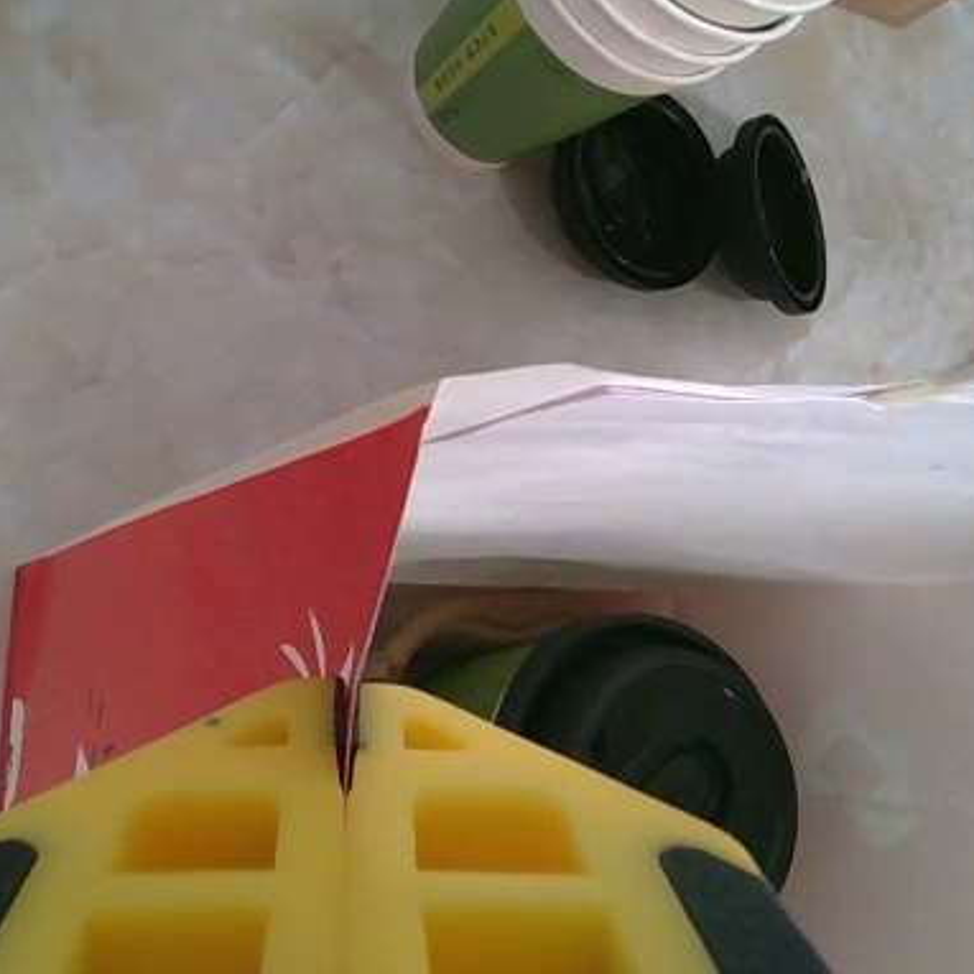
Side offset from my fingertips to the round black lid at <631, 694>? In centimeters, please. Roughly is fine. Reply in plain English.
For the round black lid at <631, 694>: 7 centimetres to the right.
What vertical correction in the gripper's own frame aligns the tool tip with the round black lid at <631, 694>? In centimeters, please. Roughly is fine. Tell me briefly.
Move the gripper 11 centimetres down.
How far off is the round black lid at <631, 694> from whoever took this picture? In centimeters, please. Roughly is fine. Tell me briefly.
About 25 centimetres.
